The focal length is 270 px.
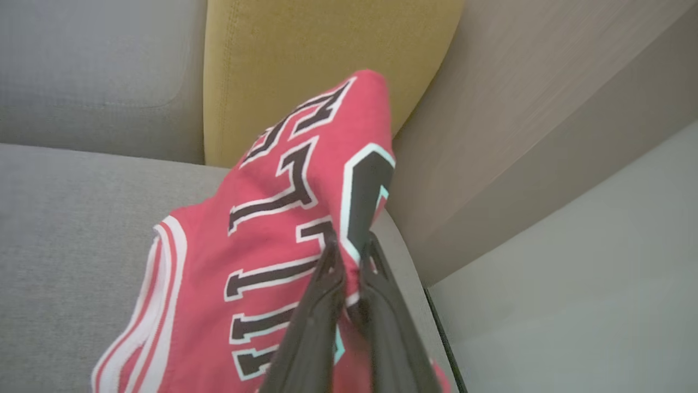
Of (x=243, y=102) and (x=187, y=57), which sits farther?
(x=187, y=57)

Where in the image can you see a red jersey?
(262, 229)

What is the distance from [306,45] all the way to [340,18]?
1.86 inches

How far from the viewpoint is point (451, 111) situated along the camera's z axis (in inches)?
16.14

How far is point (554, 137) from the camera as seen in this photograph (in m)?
0.292

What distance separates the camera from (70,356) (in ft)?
0.600

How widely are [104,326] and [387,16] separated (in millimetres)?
405

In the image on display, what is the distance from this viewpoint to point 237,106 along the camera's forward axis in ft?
1.194

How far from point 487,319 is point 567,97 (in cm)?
31.2

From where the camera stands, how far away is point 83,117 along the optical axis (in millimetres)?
363

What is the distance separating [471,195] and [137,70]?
56.6cm

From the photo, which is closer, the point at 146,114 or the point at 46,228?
the point at 46,228

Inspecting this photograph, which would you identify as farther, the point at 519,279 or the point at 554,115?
the point at 519,279

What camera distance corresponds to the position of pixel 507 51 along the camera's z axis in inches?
13.13

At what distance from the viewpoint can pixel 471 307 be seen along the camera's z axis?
43.1cm

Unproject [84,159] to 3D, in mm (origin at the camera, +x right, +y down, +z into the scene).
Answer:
(-287, -64, 281)

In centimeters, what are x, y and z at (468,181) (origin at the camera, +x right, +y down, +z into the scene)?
(17.2, -5.3, 38.5)

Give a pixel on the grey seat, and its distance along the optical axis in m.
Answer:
(71, 218), 0.241 m

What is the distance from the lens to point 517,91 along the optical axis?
32.4cm
